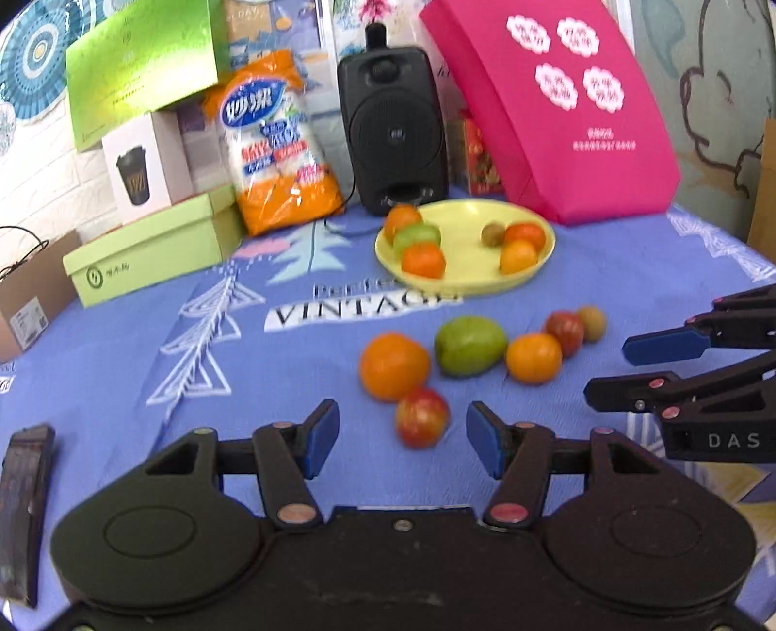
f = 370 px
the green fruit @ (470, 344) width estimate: 0.048 meters
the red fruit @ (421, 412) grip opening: 0.031 meters
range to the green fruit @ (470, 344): 0.219 meters
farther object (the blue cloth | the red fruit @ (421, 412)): the blue cloth
